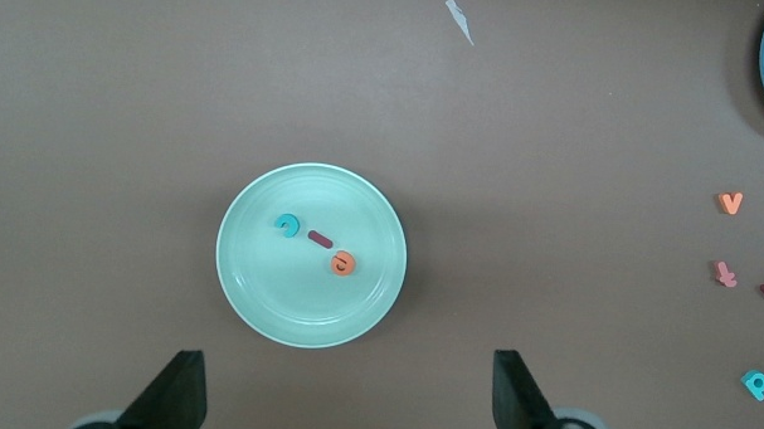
Sideways, where's the green plate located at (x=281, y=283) compared to the fingertips (meters)?
left: 0.099 m

Compute the distance along the gripper's forward axis from the finger tips to the green plate. Measure in meters.
0.359 m

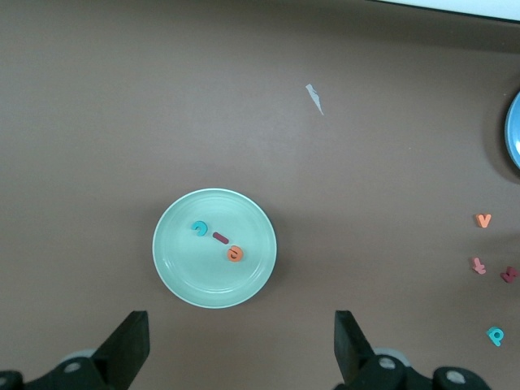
Sideways, where's the green plate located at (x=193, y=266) compared to the fingertips (meters)?
left: 0.105 m

Compute the distance along the gripper's forward axis from the finger tips to the green plate. Measure in meters.
0.355 m

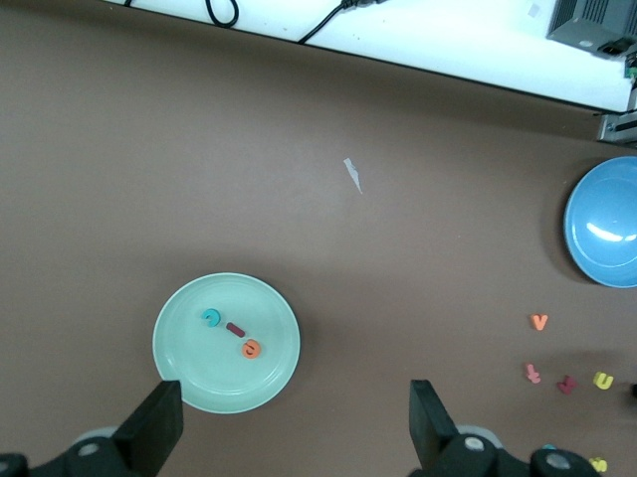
Sideways, where's the green plate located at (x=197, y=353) compared to the fingertips (meters)?
left: 0.165 m

Compute the distance along the gripper's forward axis from the finger tips to the green plate. Measure in meters.
0.367 m

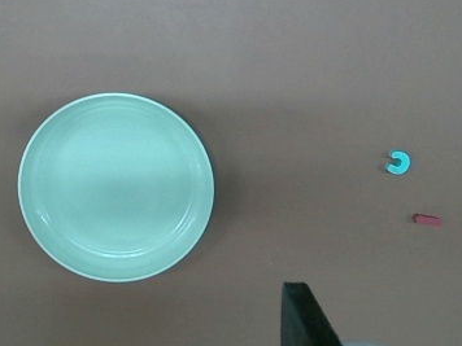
Sideways, where's the green plate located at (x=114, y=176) compared to the fingertips (meters)?
left: 0.044 m

Compute the distance along the gripper's forward axis from the finger tips to the green plate. Measure in meters.
0.358 m

